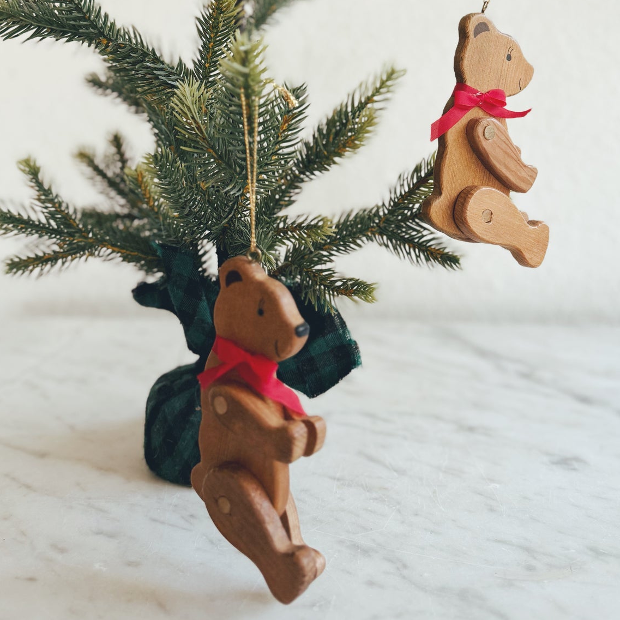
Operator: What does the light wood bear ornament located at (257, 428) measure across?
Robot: I'd say 4.0 cm.
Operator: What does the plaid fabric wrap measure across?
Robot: I'd say 8.4 cm.
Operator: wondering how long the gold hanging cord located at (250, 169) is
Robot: around 5.7 cm
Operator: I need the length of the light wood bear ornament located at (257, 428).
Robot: About 11.2 cm, I think.
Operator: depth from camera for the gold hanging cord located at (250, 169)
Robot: I'd estimate 39.0 cm.
